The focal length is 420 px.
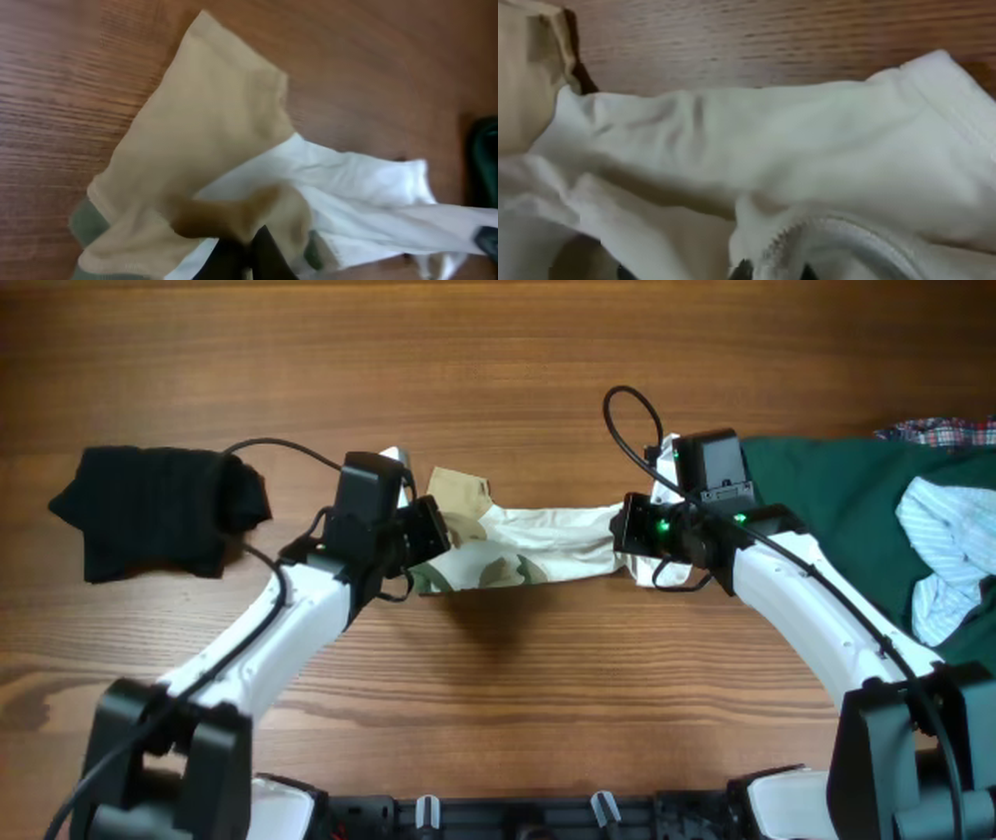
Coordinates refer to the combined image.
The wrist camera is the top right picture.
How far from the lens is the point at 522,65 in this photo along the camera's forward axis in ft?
0.810

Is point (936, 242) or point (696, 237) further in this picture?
point (696, 237)

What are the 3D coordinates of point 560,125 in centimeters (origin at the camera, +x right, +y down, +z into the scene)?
(-10.0, -0.8, 23.2)

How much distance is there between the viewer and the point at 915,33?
0.144 meters

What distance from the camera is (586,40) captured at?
0.229 meters

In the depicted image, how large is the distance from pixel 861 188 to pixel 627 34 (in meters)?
0.139

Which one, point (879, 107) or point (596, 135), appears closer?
point (879, 107)

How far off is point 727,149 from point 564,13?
0.131 m

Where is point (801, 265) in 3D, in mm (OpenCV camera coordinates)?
(12, 27, 89)

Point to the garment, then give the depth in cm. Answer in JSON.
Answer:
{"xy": [799, 156], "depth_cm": 16.4}

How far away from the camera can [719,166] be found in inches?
7.23

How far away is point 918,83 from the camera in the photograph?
137 millimetres

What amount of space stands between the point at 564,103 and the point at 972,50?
19.5cm

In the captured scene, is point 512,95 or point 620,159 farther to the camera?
point 512,95

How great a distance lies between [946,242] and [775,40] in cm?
10.1

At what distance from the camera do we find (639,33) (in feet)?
0.688

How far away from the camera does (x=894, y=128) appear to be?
0.469 feet

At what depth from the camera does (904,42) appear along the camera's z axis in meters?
0.146
